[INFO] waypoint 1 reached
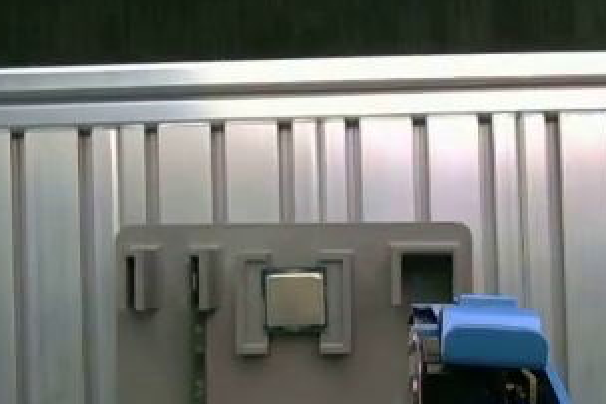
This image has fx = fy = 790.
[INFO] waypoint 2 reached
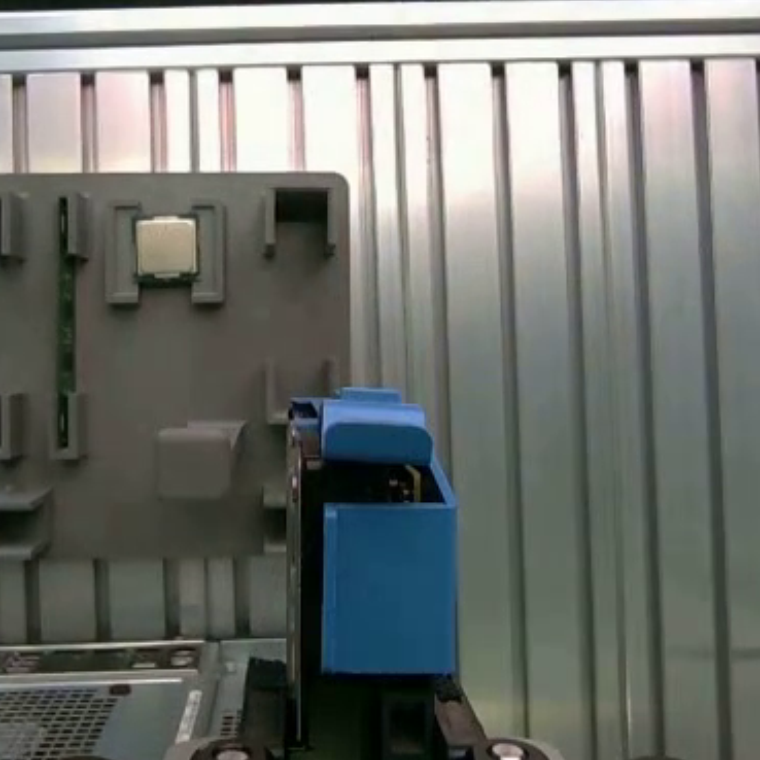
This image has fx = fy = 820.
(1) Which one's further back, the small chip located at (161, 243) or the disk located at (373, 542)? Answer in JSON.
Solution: {"estimate": "small chip"}
